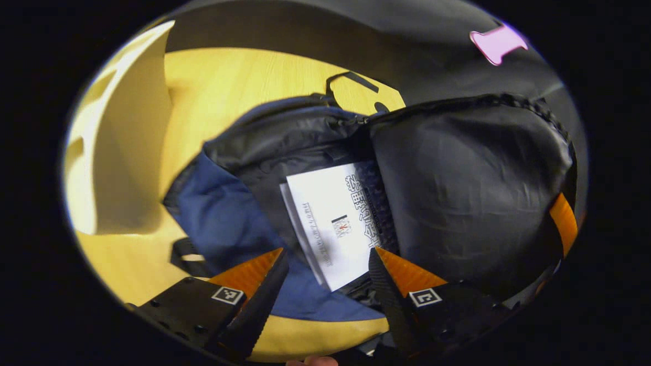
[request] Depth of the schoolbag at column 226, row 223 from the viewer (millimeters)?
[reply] 148 mm
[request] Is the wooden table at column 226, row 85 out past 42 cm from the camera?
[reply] No
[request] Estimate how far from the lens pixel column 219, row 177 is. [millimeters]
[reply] 142 mm
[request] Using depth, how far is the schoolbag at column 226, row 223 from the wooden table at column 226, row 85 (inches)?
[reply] 9.4 in
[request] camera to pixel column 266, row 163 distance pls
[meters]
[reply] 0.175 m
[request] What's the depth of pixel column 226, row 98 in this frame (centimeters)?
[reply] 20.4 cm
